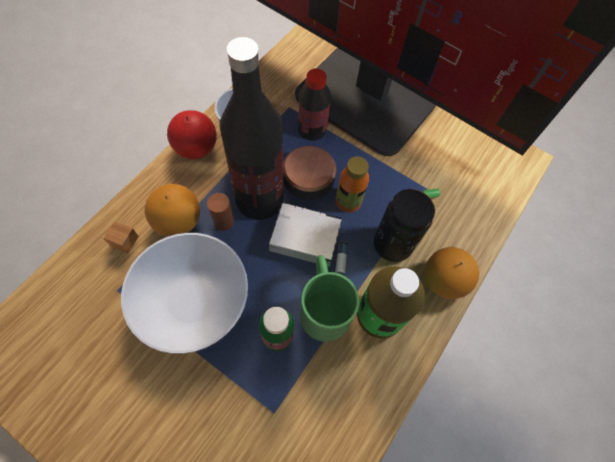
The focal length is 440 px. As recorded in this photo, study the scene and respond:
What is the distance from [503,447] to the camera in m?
1.140

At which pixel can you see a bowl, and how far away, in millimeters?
(184,293), 632 millimeters

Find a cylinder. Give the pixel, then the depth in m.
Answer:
(220, 211), 0.623 m

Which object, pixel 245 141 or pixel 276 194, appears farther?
pixel 276 194

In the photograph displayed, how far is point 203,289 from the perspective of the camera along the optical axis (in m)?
0.635

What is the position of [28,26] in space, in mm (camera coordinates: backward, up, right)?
(-1686, 779, -1065)

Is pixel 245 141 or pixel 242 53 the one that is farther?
pixel 245 141

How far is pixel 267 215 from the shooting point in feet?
2.236

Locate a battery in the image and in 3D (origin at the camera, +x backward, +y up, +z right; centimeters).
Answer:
[341, 258], at (-65.3, -4.0, 5.0)

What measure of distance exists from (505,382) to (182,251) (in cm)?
99.9

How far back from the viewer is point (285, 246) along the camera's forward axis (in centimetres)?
64.2

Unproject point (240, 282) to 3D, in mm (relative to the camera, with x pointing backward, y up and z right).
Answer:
(-612, -71, -92)

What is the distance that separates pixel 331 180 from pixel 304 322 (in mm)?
227

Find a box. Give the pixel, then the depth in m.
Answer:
[305, 234], 0.651 m

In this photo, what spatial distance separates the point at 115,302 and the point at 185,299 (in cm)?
10.0

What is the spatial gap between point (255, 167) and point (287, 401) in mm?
308

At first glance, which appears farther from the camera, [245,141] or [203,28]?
[203,28]

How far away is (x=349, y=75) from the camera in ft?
2.666

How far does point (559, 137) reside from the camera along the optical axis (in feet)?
5.159

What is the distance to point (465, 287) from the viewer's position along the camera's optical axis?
1.970 feet

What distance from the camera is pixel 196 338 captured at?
1.946 ft
